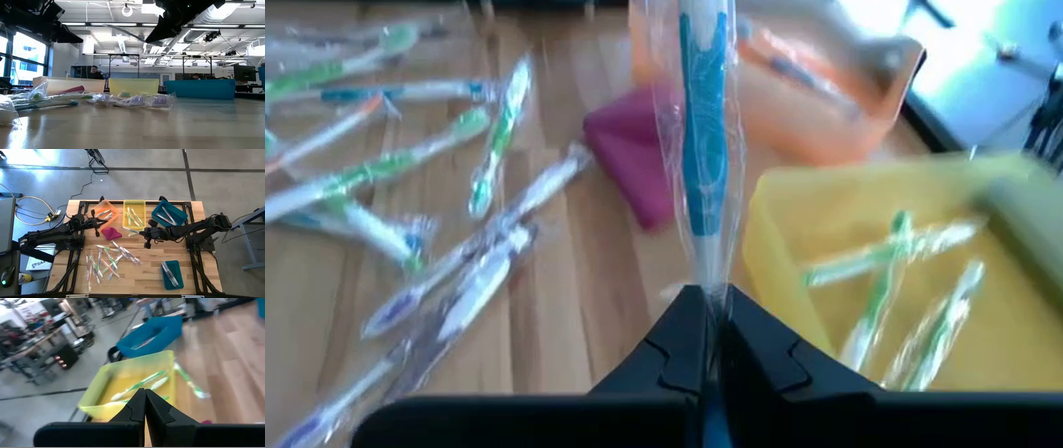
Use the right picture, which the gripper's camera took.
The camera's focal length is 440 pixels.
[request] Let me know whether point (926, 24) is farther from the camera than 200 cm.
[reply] yep
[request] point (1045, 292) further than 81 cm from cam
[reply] nope
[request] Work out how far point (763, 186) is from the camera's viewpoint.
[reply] around 28.4 cm
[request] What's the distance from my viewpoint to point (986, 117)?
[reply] around 204.1 cm
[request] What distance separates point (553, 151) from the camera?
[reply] around 35.7 cm
